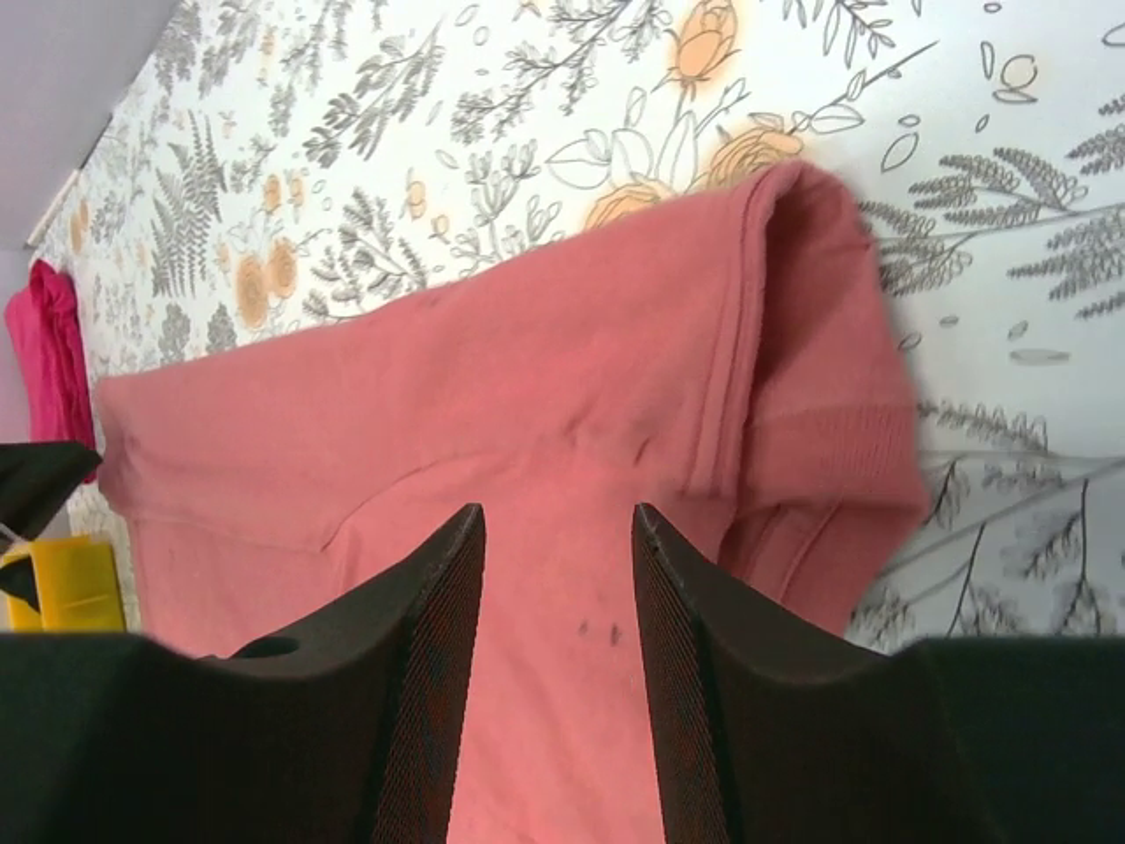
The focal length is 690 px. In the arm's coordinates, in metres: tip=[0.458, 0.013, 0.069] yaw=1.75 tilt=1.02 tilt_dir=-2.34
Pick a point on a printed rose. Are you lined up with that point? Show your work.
Printed rose: pixel (760, 148)
Where the gripper would land, going straight down: (673, 490)
Error right in the picture ≈ 0.017 m
Error up in the picture ≈ 0.084 m
Picture right, in the arm's axes = (cos(yaw), sin(yaw)) = (cos(1.75), sin(1.75)) = (-0.178, 0.984)
Picture up, in the arm's axes = (-sin(yaw), cos(yaw)) = (-0.984, -0.178)
Move = error right × picture right + error up × picture up = 0.017 × (-0.178, 0.984) + 0.084 × (-0.984, -0.178) = (-0.086, 0.002) m
New position = tip + move = (0.458, 0.013) + (-0.086, 0.002) = (0.372, 0.015) m
Length of the move = √((-0.086)² + 0.002²) = 0.086 m
Lined up (within 0.02 m)? 0.086 ≥ 0.02, so no
